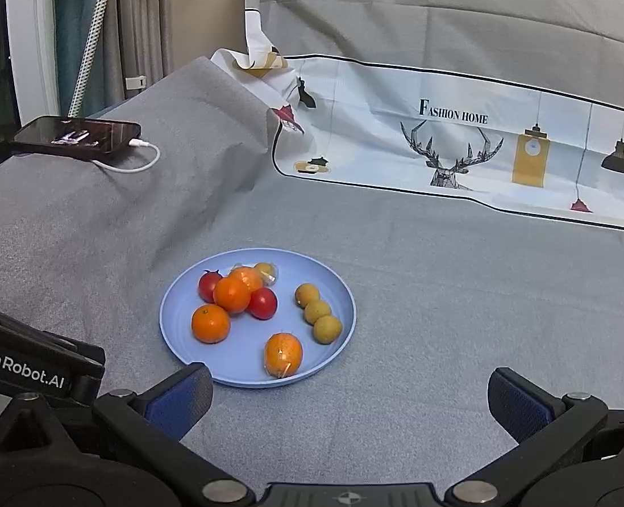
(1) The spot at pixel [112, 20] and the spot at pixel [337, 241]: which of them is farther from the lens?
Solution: The spot at pixel [112, 20]
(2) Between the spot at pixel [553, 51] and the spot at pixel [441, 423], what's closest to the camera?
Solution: The spot at pixel [441, 423]
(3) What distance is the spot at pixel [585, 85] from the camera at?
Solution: 59.4 cm
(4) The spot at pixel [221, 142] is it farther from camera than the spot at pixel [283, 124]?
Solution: No
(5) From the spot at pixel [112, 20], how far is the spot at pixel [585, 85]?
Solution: 98.2 cm
